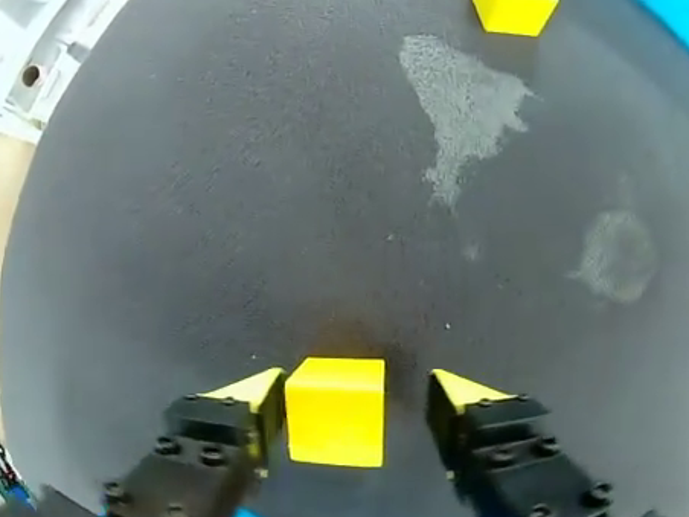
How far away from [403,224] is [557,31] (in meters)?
0.135

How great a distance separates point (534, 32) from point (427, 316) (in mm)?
141

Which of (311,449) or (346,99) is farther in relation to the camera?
(346,99)

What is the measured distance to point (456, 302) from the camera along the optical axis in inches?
4.42

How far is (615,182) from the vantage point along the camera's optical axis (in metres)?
0.102

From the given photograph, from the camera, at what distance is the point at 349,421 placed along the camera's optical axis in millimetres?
88

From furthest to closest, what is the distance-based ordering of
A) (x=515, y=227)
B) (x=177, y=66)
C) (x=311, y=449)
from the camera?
1. (x=177, y=66)
2. (x=515, y=227)
3. (x=311, y=449)

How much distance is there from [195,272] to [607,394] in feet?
0.638

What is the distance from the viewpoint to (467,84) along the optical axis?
0.112 meters

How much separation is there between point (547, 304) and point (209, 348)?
14.0 cm

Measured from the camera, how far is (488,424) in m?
0.065

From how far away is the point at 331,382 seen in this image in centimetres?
9.2

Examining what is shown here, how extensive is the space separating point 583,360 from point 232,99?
19.1 centimetres

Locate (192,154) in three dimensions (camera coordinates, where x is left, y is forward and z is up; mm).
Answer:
(68, 127, 46)

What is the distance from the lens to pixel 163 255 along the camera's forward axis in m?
0.128

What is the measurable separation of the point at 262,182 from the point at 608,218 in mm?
148

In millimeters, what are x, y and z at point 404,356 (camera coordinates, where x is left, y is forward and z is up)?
(-22, 115, -36)

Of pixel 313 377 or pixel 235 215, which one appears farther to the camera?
pixel 235 215

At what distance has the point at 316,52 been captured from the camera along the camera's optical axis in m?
0.120

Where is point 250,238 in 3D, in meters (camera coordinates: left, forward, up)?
(0.037, 0.123, 0.008)

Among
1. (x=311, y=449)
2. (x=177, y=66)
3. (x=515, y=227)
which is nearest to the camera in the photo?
(x=311, y=449)

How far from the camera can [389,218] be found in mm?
116
